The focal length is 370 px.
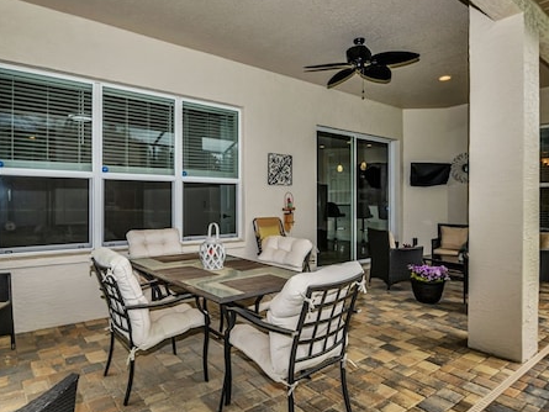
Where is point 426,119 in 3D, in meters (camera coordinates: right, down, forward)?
(3.06, -1.75, 7.73)

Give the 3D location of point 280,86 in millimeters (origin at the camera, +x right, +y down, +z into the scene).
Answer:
(79, -1795, 5637)

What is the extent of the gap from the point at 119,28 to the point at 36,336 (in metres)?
3.33

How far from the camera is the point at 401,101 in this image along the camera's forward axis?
718 centimetres

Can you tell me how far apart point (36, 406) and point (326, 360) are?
4.96ft

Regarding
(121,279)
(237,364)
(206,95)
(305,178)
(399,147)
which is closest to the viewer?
(121,279)

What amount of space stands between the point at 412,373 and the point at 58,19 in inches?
181

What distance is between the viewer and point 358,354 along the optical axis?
3.12 meters

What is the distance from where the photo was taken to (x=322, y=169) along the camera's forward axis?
6.42m

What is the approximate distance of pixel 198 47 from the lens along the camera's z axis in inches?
179

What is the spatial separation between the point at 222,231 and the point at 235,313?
2.92 m

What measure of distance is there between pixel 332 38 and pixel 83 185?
3283 millimetres

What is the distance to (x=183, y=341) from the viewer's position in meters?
3.37

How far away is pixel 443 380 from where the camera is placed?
2.71m

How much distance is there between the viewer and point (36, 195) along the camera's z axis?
145 inches

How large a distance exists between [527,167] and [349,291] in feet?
6.80

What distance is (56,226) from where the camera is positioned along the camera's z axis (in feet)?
12.5

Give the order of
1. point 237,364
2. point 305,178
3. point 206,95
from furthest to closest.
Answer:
point 305,178, point 206,95, point 237,364

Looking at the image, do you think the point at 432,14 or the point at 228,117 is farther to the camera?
the point at 228,117

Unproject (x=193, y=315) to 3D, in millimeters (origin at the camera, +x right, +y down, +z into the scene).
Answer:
(-597, 798, 2619)

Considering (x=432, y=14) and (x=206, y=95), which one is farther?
(x=206, y=95)

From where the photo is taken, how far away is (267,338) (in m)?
2.18
